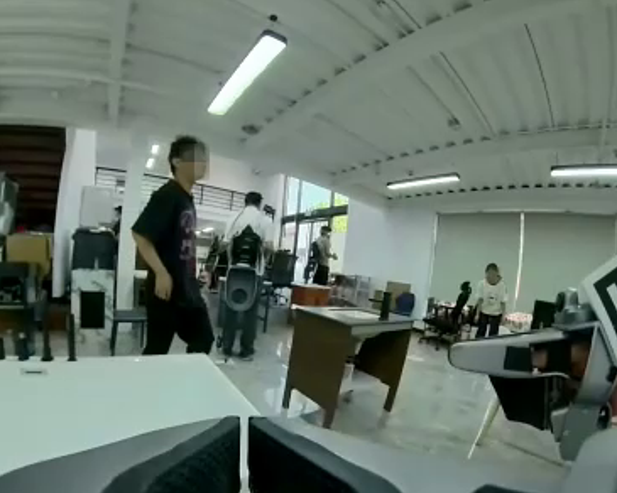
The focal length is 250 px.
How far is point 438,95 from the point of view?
8.052 feet

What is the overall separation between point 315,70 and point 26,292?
3.806 metres

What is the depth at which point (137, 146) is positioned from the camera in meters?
2.738

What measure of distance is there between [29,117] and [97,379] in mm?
3405

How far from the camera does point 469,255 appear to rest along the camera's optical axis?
5.139 metres

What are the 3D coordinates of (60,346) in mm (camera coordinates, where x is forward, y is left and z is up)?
(1577, 2350, -899)

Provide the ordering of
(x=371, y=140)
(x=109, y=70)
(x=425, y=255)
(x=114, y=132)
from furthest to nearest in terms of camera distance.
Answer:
(x=425, y=255)
(x=371, y=140)
(x=114, y=132)
(x=109, y=70)

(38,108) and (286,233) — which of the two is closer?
(38,108)

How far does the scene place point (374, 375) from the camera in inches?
76.31

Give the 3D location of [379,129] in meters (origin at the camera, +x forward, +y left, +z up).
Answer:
(3.292, -0.935, 1.498)

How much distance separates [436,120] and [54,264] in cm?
486.7

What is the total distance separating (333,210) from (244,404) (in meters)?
5.504

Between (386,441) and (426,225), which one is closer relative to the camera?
(386,441)

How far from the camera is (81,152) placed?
282.6 cm

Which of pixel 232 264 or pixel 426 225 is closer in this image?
pixel 232 264

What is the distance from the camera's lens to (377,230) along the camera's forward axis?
612.8cm

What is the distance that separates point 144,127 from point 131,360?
3.167 meters

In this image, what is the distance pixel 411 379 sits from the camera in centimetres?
257.8

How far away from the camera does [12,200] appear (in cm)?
198.3

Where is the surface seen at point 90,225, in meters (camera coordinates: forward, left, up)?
(3.362, 3.608, 0.518)

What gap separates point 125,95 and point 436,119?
11.582ft

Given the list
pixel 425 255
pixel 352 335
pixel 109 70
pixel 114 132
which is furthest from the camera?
pixel 425 255

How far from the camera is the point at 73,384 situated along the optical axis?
1.755ft
